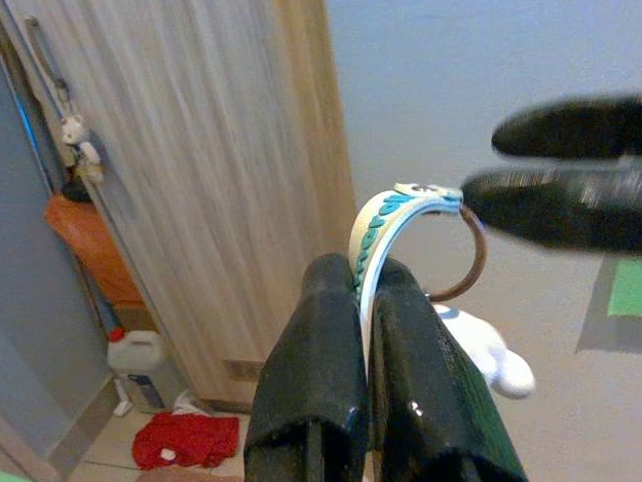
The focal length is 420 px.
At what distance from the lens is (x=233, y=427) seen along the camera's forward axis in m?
0.977

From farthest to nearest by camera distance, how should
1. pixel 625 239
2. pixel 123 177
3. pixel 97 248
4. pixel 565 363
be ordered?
pixel 97 248, pixel 123 177, pixel 565 363, pixel 625 239

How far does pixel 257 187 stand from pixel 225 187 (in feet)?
0.187

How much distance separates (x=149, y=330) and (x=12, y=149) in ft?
1.595

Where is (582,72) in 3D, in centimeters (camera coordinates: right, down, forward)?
(23.0, -14.8, 36.4)

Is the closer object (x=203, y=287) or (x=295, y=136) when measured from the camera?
(x=295, y=136)

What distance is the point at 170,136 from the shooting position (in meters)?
0.673

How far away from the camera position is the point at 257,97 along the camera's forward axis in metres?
0.610

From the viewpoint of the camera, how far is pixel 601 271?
47.8 centimetres

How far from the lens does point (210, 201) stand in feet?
2.380

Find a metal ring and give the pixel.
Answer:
(460,259)

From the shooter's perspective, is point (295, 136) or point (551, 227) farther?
point (295, 136)

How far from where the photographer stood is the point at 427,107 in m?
0.418

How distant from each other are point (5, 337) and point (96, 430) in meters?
0.322

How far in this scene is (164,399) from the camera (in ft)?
3.300

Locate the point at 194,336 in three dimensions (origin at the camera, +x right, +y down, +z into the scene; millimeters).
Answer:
(-271, 205, 897)

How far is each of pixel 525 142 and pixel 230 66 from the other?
0.522 m

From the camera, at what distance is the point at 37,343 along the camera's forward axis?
908 mm
